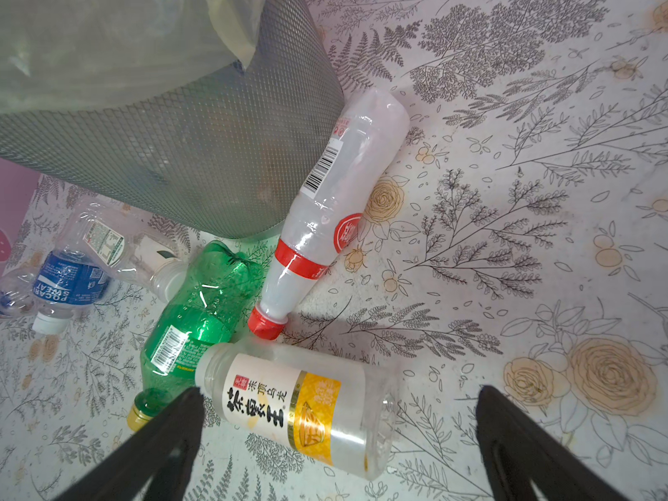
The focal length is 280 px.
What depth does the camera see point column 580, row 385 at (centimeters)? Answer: Its depth is about 16.4cm.
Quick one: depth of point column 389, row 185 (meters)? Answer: Approximately 0.252m.
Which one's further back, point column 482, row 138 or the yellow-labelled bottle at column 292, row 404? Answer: The farther one is point column 482, row 138.
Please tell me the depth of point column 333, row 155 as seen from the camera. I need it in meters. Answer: Somewhere near 0.212m.
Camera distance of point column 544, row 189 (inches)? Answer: The depth is 7.8in.
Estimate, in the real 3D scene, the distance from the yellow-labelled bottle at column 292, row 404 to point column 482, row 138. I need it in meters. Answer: Somewhere around 0.235m.
